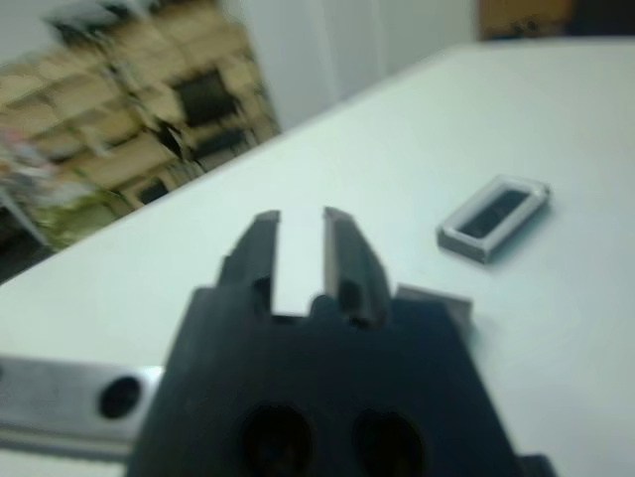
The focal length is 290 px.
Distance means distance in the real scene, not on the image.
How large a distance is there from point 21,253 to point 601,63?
3.50 m

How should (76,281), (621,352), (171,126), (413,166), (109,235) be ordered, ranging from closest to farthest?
1. (621,352)
2. (413,166)
3. (76,281)
4. (109,235)
5. (171,126)

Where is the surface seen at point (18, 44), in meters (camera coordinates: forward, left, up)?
(1.969, 1.993, 1.384)

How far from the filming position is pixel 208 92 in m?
2.11

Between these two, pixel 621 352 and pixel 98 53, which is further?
pixel 98 53

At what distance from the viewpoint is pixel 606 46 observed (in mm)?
531

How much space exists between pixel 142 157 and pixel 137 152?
0.05m

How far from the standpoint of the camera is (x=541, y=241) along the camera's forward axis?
251 millimetres

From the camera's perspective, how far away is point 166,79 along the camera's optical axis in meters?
2.21

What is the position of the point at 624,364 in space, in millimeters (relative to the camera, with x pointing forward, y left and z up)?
(165, -193, -74)

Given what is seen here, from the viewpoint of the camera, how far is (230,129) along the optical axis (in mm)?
2197

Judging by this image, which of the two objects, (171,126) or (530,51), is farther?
(171,126)

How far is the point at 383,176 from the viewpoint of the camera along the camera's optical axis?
42.2cm

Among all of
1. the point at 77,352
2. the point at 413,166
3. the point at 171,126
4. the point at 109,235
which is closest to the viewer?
the point at 77,352

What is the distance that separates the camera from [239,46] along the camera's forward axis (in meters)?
2.27

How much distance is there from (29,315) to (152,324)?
26.3cm

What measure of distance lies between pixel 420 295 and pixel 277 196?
1.027 ft

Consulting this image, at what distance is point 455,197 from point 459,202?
0.036 feet

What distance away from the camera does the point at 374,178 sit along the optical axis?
424 millimetres

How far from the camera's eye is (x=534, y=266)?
0.771ft

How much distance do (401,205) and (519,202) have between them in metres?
0.12

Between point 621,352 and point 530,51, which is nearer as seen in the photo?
point 621,352

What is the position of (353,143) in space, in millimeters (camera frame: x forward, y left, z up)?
(547, -100, 180)
